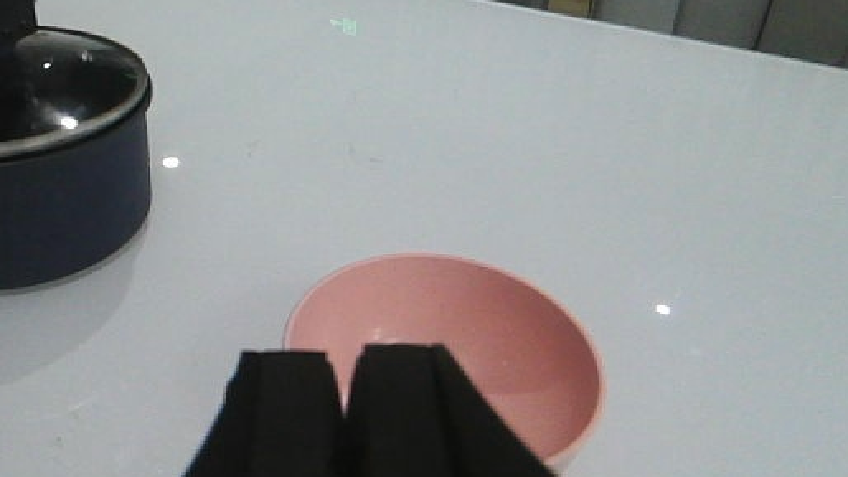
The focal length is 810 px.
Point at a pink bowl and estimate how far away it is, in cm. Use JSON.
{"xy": [525, 355], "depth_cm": 38.8}
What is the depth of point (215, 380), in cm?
40.5
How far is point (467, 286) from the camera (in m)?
0.403
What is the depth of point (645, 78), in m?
0.749
